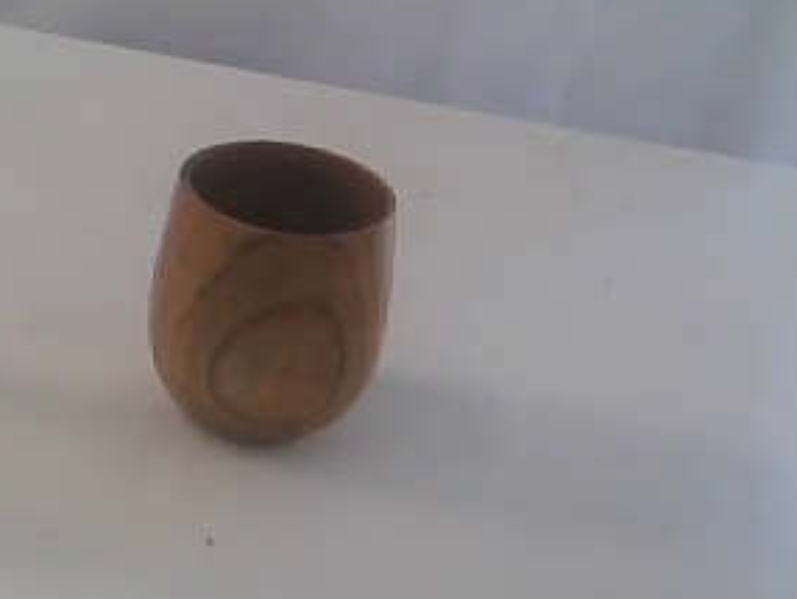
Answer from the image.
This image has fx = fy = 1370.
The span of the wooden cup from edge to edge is 7.1 centimeters.
